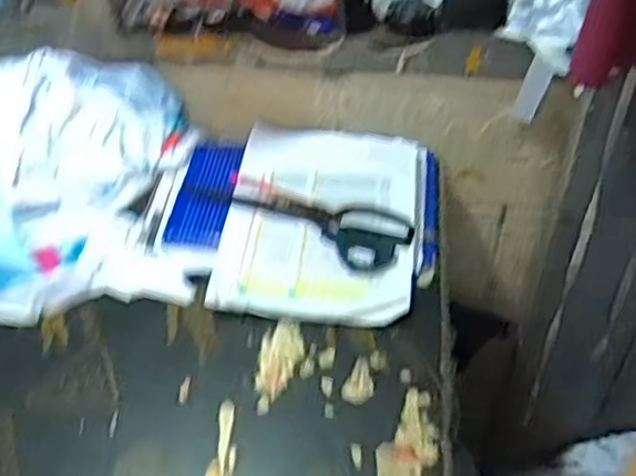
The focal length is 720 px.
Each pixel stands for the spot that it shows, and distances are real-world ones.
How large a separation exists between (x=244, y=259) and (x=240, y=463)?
0.23 meters

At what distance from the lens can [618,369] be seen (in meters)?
1.12

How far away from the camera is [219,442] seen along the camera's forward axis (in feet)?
2.19

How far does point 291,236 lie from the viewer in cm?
82.2

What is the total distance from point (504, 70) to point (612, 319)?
1.421 feet

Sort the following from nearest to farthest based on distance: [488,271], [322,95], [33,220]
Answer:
[33,220] → [322,95] → [488,271]

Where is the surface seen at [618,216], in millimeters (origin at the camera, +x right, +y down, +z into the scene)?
(382, -28, 924)

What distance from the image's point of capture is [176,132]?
3.068ft

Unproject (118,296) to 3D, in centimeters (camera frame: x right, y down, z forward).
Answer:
(-22.1, 6.4, 79.5)

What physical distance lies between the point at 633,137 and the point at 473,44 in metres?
0.21

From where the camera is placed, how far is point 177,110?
3.044 ft

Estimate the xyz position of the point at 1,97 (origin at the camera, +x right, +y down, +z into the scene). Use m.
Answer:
(-0.381, -0.169, 0.856)

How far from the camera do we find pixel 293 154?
3.009ft

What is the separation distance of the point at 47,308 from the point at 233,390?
0.23 metres

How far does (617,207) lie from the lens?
35.95 inches

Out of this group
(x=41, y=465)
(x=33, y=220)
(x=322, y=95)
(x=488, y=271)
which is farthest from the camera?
(x=488, y=271)

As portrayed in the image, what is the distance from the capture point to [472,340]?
1.19 m

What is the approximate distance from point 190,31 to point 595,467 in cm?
95.3

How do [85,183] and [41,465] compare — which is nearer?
[41,465]

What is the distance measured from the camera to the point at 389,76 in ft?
2.89

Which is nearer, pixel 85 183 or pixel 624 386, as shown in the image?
pixel 85 183

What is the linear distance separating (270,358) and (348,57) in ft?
1.22

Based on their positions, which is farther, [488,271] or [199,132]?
[488,271]
